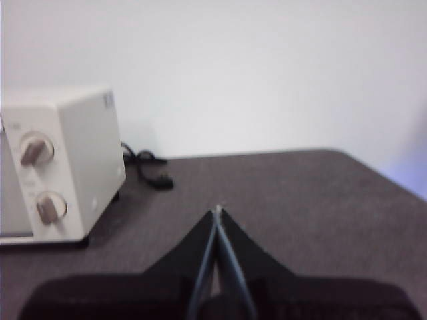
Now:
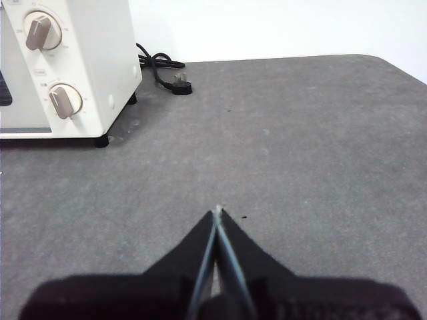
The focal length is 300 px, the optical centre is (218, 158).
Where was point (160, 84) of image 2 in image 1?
[143, 180]
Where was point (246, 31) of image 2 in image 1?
[223, 131]
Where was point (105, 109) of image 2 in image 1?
[88, 212]
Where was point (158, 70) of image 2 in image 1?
[142, 166]
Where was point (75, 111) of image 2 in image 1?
[58, 216]
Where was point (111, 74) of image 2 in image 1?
[97, 179]
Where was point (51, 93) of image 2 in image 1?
[37, 202]
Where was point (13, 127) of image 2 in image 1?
out of view
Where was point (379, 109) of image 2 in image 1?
[345, 200]
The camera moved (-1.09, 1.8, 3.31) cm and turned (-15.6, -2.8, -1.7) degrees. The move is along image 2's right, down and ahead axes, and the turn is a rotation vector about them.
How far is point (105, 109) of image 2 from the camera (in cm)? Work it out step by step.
In image 1: (88, 212)
Lens distortion: small
Corrected for the turn = (88, 212) rotated by (15.6, 2.8, 1.7) degrees = (106, 126)
Disparity in y = 126 - 109 = 17 px
Pixels from centre = 126 - 158 = -32 px
Depth = (focal length * move down - pixels from centre * move ahead) / disparity = (300 * 1.8 - (-32) * 3.31) / 17 = (540 - (-105.92)) / 17 = 645.92 / 17 = 38.0 cm
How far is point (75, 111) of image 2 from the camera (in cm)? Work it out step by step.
In image 1: (58, 216)
Lens distortion: small
Corrected for the turn = (58, 216) rotated by (15.6, 2.8, 1.7) degrees = (78, 129)
Disparity in y = 129 - 111 = 18 px
Pixels from centre = 129 - 158 = -29 px
Depth = (focal length * move down - pixels from centre * move ahead) / disparity = (300 * 1.8 - (-29) * 3.31) / 18 = (540 - (-95.99)) / 18 = 635.99 / 18 = 35.3 cm
